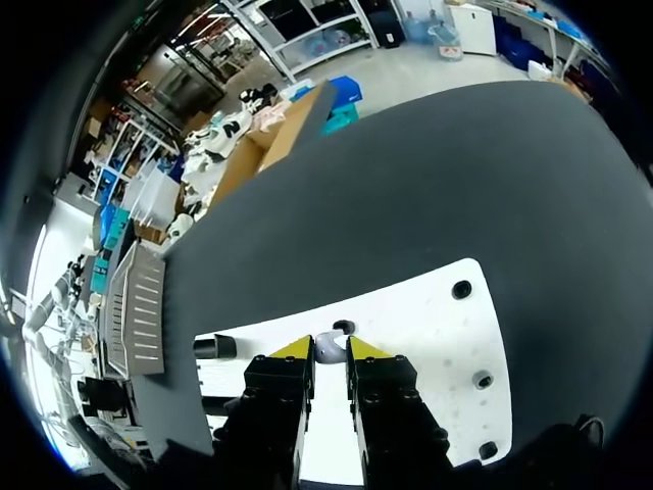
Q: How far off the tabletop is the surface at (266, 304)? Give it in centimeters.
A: roughly 0.0 centimetres
